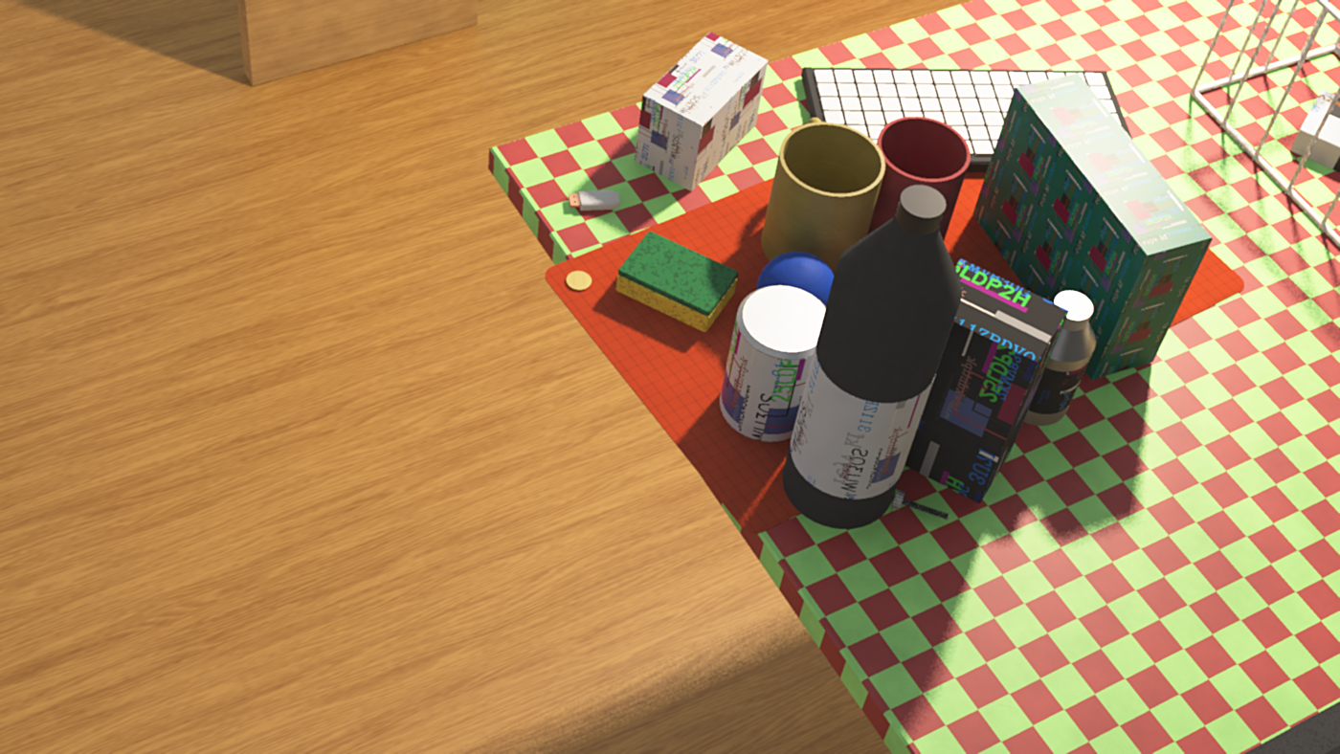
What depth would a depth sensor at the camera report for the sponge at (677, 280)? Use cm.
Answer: 150 cm
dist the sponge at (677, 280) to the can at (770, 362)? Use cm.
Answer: 17 cm
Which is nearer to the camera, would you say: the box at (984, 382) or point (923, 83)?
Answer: the box at (984, 382)
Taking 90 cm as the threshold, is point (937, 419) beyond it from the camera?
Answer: yes
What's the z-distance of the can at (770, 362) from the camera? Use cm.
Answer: 136 cm
